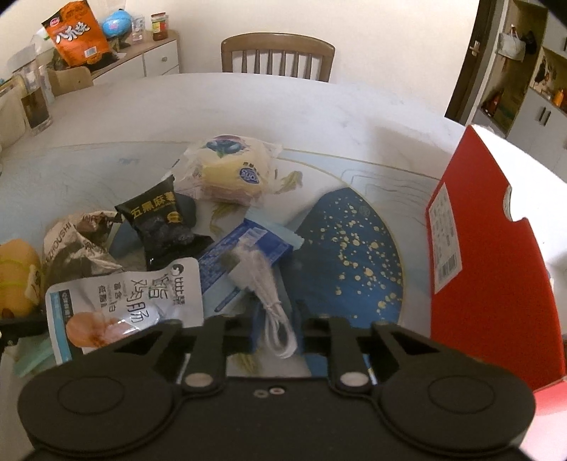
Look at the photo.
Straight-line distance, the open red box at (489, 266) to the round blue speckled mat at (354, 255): 10.9 cm.
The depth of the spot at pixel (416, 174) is 29.3 cm.
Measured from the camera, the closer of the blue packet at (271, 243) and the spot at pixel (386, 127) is the blue packet at (271, 243).
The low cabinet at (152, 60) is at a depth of 76.7 cm.
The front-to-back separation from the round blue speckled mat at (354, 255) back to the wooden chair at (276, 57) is 71.5 cm.
